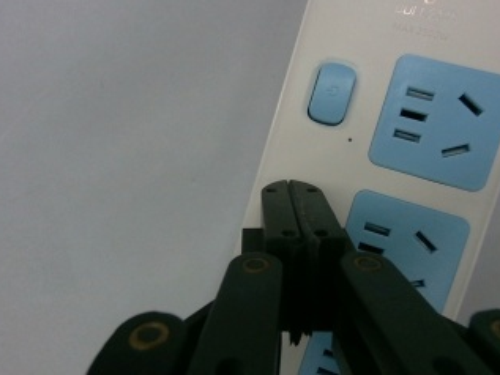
width of the blue switch at (335, 82) in scene:
1.0 centimetres
